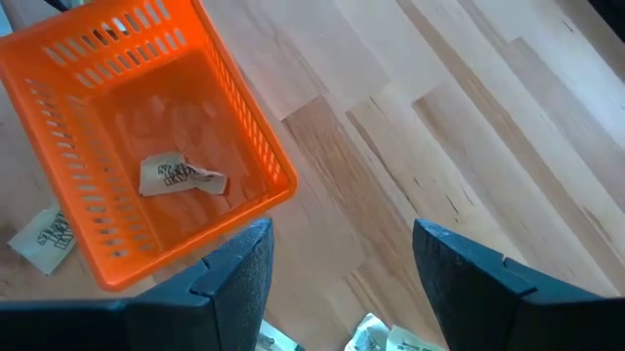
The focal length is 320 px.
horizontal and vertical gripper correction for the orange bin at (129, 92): Left: 6 inches, up: 1 inch.
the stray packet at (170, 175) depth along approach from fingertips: 4 inches.
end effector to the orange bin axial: 6 inches.
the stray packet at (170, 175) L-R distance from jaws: Left: 4 inches.
